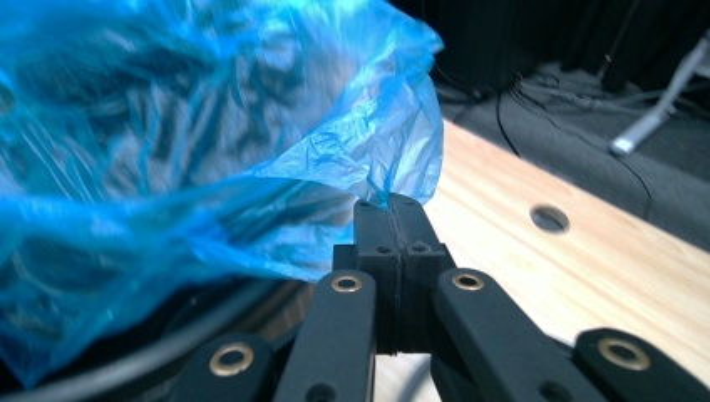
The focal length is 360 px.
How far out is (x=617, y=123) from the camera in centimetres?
171.5

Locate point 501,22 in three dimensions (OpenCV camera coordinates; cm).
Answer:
(63.5, -77.2, 155.0)

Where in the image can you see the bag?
(169, 126)

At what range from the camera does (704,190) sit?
1407 mm

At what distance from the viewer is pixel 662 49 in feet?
5.70

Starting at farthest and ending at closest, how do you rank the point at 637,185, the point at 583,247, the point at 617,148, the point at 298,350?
1. the point at 617,148
2. the point at 637,185
3. the point at 583,247
4. the point at 298,350

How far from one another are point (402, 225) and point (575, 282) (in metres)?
0.42

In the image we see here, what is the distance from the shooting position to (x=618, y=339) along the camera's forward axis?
57 millimetres

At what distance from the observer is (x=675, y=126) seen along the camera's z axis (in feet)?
5.51

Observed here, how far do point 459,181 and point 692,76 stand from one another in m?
1.70

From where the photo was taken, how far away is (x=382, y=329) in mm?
85

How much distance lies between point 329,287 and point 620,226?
545mm

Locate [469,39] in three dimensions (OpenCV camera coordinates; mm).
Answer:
(531, -746, 1654)

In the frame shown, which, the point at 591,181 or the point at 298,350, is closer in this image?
the point at 298,350

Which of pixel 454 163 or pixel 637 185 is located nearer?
pixel 454 163

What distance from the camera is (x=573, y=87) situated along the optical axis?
1.94 m

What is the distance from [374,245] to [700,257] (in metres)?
0.56

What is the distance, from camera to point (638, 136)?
1597mm
